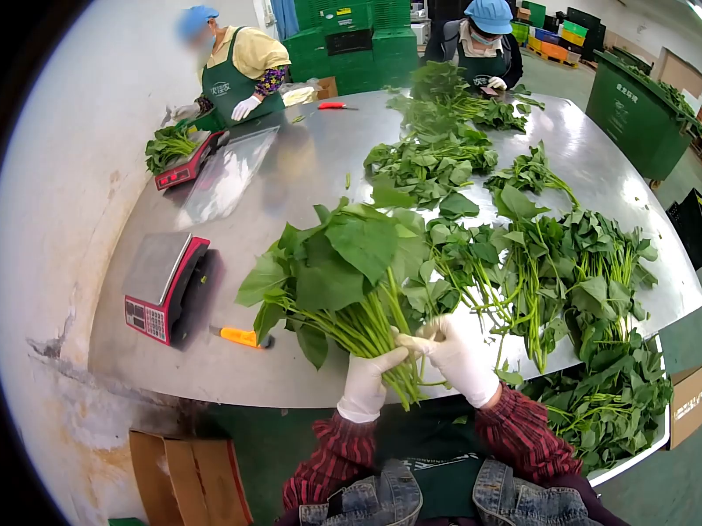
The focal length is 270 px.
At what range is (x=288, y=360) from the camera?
1.731 ft

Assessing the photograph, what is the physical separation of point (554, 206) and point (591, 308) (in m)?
0.396

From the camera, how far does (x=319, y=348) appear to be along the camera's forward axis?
1.319 feet

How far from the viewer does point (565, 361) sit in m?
0.400

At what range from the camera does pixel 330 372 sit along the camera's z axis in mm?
524

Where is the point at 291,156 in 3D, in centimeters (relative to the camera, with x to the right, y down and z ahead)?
(-37.9, -63.4, 151.5)

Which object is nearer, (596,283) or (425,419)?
(596,283)

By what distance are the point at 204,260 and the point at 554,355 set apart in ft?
3.092

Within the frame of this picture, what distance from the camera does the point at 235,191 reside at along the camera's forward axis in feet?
2.888

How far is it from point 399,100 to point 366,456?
1.187m

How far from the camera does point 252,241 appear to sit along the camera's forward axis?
2.298 feet

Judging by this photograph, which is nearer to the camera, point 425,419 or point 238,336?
point 425,419

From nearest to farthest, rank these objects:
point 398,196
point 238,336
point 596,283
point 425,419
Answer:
point 398,196, point 596,283, point 425,419, point 238,336

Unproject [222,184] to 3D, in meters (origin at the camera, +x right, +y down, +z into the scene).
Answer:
(-0.533, -0.316, 0.973)

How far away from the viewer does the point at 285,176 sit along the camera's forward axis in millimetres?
1568

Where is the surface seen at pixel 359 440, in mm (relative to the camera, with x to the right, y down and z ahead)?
(1, 247, 320)

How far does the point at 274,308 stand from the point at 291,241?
10.0 centimetres

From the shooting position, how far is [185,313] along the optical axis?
0.664 metres

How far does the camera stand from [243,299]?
35.5cm

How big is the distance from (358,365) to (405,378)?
0.228ft

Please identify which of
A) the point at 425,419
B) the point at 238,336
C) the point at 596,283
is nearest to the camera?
the point at 596,283

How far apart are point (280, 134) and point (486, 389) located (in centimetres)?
147.3

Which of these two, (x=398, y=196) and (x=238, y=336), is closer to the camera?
(x=398, y=196)
